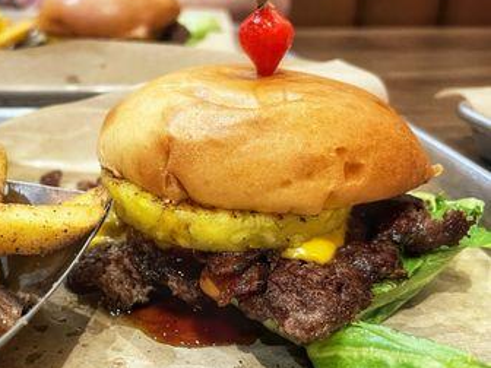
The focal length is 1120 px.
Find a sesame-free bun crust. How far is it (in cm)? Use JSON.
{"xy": [262, 142], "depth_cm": 36.2}
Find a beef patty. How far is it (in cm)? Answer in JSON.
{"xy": [275, 275], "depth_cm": 36.2}
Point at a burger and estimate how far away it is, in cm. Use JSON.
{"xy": [268, 200], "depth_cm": 36.1}
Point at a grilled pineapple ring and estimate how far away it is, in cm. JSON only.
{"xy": [217, 224], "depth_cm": 37.0}
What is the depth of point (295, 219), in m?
0.367
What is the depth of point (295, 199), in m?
0.360
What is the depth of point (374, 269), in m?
0.367
